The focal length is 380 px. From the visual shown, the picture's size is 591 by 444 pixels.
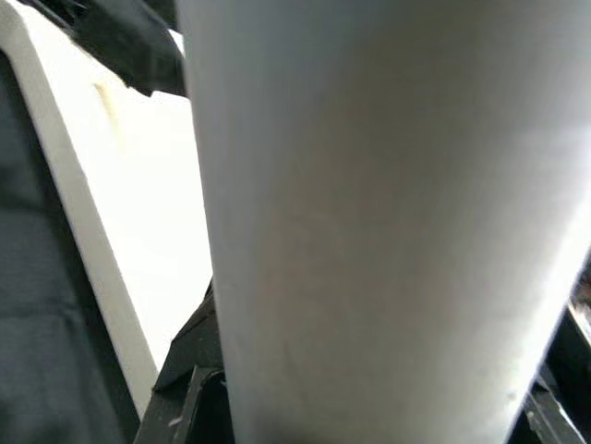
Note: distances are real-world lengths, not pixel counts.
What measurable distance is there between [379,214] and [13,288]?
191 mm

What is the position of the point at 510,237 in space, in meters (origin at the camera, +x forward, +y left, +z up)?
(0.042, -0.024, -0.002)

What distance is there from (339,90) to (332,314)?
2.7 cm

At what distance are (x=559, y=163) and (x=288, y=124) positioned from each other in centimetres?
2.9

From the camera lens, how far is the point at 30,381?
0.520ft

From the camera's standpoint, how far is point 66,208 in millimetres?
194

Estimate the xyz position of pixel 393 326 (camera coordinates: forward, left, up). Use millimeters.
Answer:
(47, -12, -14)

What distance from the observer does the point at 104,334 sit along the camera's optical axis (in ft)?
0.613

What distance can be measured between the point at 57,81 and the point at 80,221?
0.290 feet

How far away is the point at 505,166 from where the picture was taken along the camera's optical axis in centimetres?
3.9

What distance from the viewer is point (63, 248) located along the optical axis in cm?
19.1

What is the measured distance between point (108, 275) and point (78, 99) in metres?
0.108

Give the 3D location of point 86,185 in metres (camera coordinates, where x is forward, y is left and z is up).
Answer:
(0.197, 0.112, 0.018)

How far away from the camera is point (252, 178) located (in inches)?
1.78

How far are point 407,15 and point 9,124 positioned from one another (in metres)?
0.232

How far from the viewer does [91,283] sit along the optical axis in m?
0.187

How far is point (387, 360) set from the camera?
4.9cm

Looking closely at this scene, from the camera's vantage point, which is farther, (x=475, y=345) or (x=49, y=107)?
(x=49, y=107)

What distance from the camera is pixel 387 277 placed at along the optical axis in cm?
4.4

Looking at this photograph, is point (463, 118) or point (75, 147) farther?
point (75, 147)

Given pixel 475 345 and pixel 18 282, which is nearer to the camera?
pixel 475 345
